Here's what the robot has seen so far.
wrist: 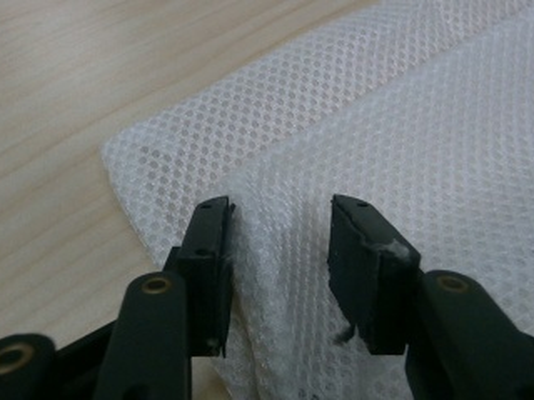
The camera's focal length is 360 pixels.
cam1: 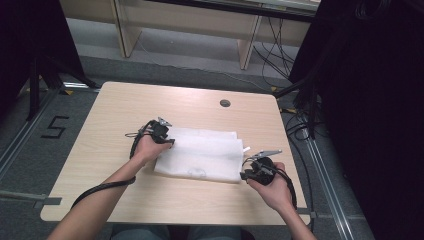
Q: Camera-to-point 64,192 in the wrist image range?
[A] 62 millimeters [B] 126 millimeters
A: B
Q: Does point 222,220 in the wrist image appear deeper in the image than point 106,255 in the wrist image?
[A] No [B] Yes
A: A
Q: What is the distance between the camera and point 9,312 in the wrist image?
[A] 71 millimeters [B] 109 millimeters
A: B
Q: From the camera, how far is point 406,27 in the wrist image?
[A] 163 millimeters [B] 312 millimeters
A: A
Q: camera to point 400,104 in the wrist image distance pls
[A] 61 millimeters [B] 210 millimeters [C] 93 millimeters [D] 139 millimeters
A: D
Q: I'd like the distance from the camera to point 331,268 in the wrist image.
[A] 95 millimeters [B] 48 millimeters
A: A
